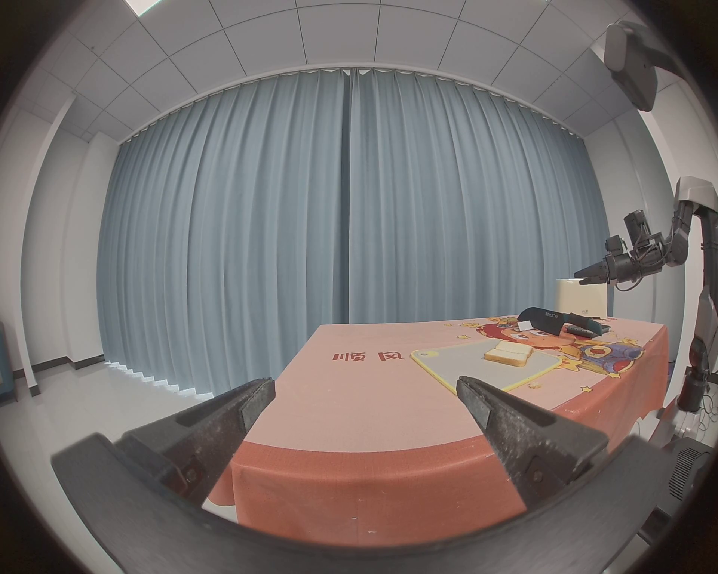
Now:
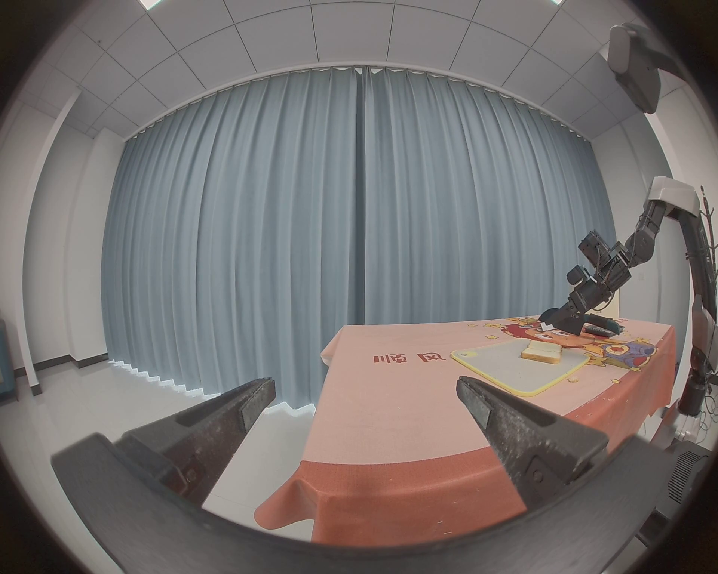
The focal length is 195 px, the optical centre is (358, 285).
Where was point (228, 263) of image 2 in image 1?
[218, 264]
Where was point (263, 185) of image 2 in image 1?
[251, 187]
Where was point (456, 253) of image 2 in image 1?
[441, 253]
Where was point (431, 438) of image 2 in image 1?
[351, 434]
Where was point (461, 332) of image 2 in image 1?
[434, 332]
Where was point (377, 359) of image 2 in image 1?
[336, 357]
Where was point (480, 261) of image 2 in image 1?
[467, 260]
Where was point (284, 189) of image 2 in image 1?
[271, 191]
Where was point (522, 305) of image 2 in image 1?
[511, 304]
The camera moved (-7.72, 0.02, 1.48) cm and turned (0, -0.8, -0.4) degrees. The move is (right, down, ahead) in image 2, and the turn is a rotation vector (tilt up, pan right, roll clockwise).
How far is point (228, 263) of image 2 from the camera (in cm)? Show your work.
Match in image 1: (218, 264)
Lens distortion: too large to triangulate
Estimated depth ≈ 117.4 cm
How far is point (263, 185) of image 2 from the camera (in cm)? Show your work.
Match in image 1: (251, 187)
Lens distortion: too large to triangulate
Estimated depth ≈ 115.5 cm
